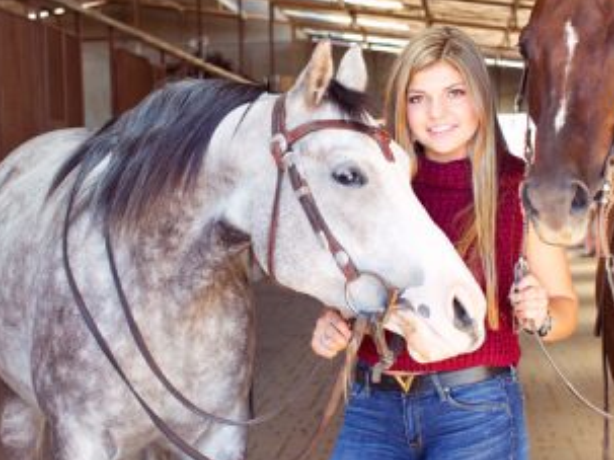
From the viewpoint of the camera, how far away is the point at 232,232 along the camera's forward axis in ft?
8.81

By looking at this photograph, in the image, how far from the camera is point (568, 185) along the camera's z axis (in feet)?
7.40

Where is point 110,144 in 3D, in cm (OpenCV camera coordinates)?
(-44, -19, 315)

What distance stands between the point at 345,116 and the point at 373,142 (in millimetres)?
107

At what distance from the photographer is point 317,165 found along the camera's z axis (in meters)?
2.35

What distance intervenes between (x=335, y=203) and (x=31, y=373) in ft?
3.90

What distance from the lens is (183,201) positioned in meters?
2.72

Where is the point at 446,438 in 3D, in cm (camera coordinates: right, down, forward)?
(22, 33, 220)

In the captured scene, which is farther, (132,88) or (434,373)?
(132,88)

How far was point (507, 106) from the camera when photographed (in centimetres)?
2559

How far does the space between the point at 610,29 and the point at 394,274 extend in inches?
24.9

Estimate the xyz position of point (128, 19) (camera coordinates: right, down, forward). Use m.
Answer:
(-2.92, -3.46, 22.72)

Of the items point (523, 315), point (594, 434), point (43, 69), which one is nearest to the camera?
point (523, 315)

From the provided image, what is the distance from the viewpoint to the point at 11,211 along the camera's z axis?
12.6 ft

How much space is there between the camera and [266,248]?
2.47 meters

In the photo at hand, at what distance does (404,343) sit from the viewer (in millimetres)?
2217

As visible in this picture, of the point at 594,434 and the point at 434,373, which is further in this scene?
the point at 594,434

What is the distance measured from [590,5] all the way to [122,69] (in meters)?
9.19

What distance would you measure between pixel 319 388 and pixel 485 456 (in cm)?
582

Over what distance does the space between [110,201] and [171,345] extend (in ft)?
1.05

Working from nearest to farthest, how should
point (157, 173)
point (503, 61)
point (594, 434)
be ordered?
point (157, 173) → point (594, 434) → point (503, 61)

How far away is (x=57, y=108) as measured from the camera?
840cm

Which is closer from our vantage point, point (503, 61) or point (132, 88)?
point (132, 88)
